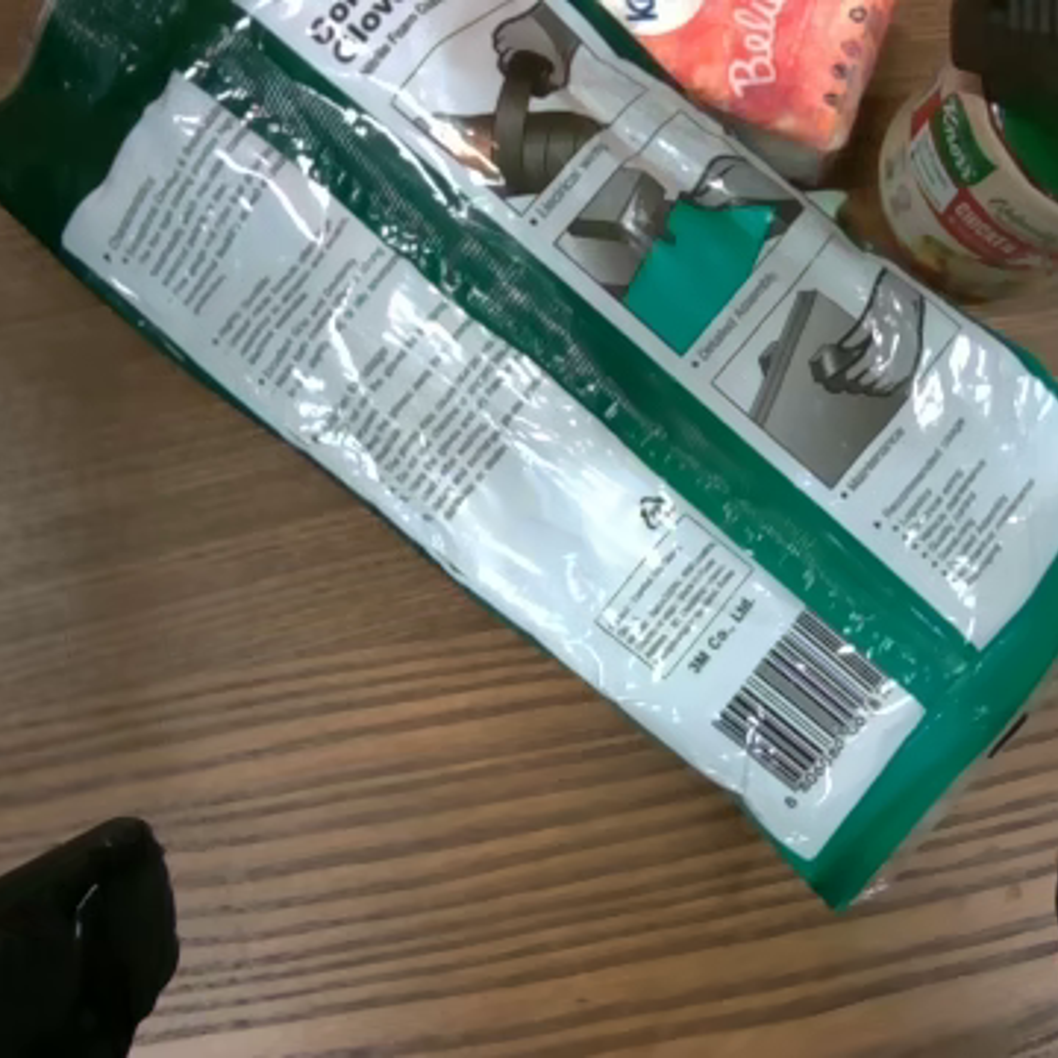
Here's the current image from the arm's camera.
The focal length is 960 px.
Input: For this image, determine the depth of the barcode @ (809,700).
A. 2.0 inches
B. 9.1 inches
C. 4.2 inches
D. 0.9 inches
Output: B. 9.1 inches
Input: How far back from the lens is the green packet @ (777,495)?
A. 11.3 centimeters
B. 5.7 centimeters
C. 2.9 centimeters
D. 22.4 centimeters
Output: D. 22.4 centimeters
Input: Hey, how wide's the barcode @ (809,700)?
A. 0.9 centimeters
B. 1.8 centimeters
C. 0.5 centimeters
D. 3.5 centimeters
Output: D. 3.5 centimeters
